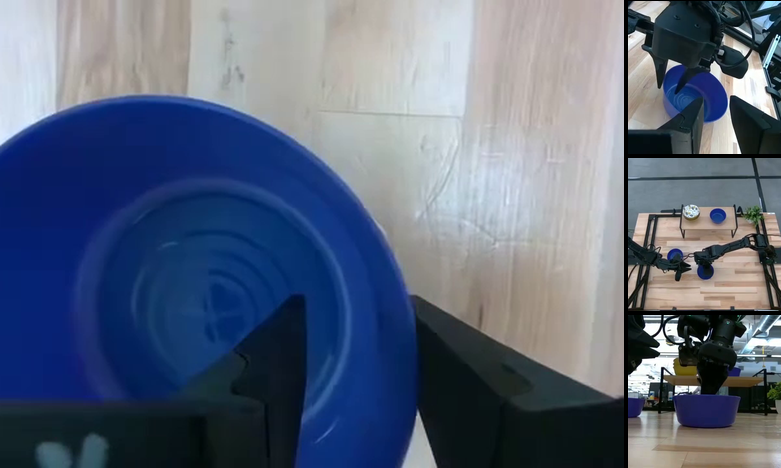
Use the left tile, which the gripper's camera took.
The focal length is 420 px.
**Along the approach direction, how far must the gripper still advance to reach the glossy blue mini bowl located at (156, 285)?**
29 mm

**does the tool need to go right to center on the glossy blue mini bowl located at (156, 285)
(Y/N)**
N

